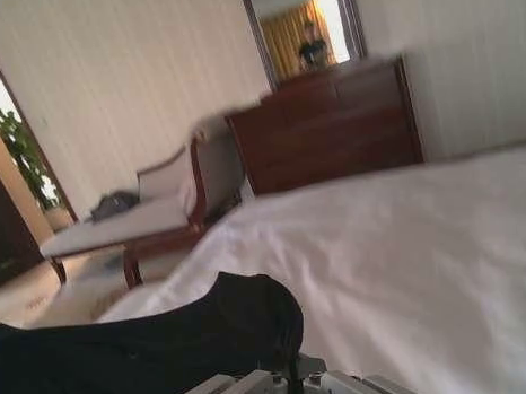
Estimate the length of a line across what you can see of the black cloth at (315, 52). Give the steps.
Real span ≈ 18.3 cm
Edges: (299, 56), (326, 50)
Apparent span = √((326 - 299)² + (56 - 50)²) = 28 px
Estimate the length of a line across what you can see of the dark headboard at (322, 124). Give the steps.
Real span ≈ 113.0 cm
Edges: (237, 142), (411, 107)
Apparent span = √((411 - 237)² + (142 - 107)²) = 177 px
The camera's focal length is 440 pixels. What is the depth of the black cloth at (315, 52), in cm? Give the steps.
Distance from the camera = focal length × real span / apparent span = 440 × 18.3 / 28 = 287.6 cm
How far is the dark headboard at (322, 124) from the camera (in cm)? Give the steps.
Distance from the camera = focal length × real span / apparent span = 440 × 113.0 / 177 = 280.9 cm
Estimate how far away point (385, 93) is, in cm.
259.1
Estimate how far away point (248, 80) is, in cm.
325.9
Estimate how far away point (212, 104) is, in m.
3.432
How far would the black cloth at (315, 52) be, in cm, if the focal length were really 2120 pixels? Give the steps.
Distance from the camera = focal length × real span / apparent span = 2120 × 18.3 / 28 = 1385.6 cm
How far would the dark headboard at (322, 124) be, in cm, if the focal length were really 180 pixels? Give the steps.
Distance from the camera = focal length × real span / apparent span = 180 × 113.0 / 177 = 114.9 cm
